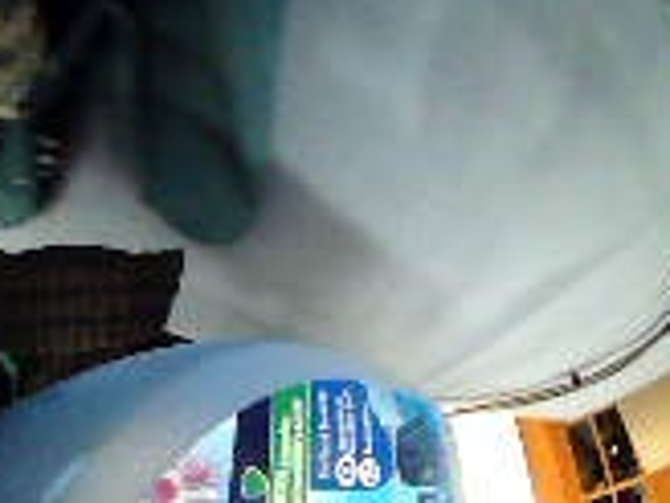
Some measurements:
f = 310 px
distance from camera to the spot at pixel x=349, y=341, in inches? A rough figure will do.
Roughly 7in.
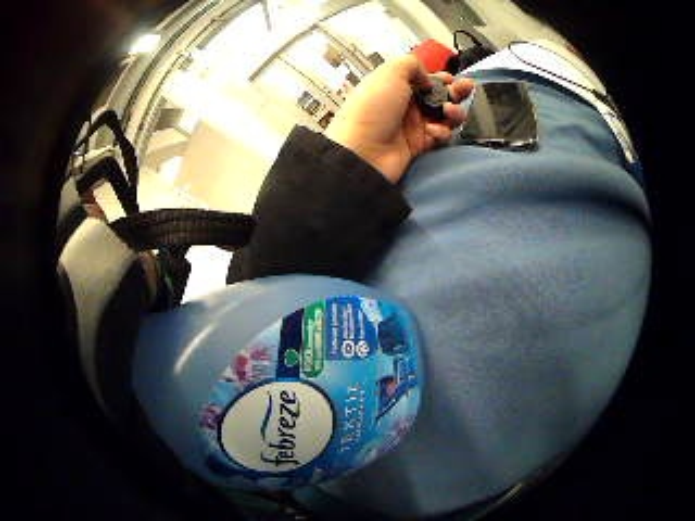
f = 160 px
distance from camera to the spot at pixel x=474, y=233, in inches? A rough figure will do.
Roughly 3in.
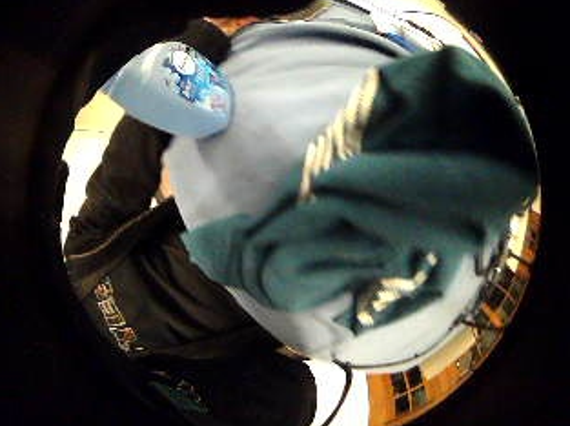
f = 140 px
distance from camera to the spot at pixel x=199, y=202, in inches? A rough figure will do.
Roughly 6in.
